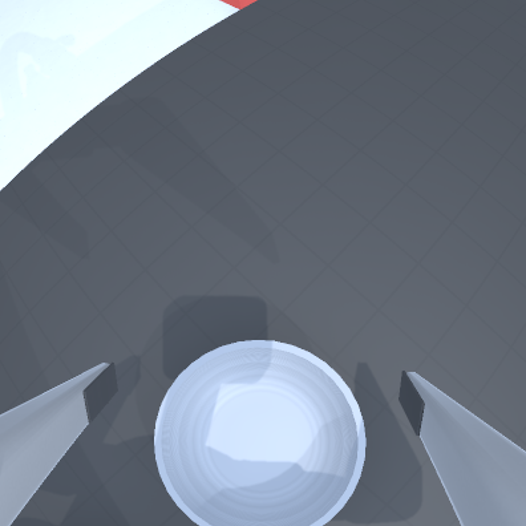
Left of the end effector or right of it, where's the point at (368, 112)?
right

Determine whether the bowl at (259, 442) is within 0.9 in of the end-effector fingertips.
nope

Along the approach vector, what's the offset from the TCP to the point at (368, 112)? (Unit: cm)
12.1

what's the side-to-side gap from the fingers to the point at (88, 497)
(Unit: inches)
3.2 to the left

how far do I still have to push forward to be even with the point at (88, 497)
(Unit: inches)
0.7

